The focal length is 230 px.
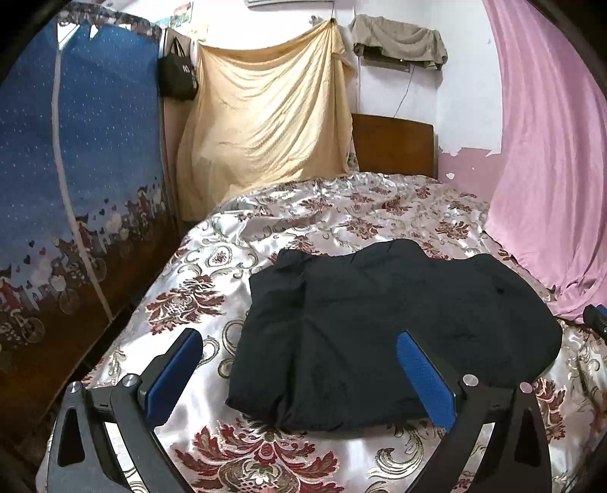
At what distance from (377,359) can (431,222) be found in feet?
2.585

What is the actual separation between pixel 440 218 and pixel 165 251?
4.464ft

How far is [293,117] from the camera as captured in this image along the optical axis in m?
1.305

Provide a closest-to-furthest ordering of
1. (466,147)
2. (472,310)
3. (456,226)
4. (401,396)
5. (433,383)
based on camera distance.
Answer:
(433,383)
(401,396)
(472,310)
(456,226)
(466,147)

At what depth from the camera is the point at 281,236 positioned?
0.683 m

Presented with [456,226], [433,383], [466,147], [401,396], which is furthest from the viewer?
[466,147]

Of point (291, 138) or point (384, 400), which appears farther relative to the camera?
point (291, 138)

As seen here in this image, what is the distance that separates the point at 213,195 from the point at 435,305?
52.07 inches

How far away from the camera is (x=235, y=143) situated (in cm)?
124.2

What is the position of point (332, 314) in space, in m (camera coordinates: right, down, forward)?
(0.040, 0.062, 0.286)

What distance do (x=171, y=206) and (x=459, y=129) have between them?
2042mm

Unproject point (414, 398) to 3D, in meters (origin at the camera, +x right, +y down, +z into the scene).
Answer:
(0.118, 0.137, 0.192)

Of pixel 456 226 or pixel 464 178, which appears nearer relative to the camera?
pixel 456 226

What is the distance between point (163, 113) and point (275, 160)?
0.796m

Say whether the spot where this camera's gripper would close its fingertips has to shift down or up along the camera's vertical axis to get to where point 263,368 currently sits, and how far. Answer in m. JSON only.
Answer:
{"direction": "down", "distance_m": 0.075}

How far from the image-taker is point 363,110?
154.4 centimetres

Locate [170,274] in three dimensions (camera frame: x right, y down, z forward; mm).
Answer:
(-299, 24, 485)

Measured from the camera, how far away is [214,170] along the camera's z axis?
4.039 ft

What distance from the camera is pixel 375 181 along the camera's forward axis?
1447mm

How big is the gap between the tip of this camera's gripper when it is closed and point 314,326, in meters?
0.160

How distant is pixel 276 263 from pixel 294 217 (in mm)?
383

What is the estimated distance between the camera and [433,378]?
73 mm

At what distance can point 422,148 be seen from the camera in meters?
1.557

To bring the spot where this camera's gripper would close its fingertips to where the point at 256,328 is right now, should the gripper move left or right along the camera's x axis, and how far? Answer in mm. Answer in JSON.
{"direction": "left", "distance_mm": 52}

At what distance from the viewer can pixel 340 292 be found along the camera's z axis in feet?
1.004

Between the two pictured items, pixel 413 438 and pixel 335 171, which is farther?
pixel 335 171

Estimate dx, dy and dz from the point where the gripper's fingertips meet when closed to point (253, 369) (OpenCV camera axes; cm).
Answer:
(-4.8, 7.6, 9.5)
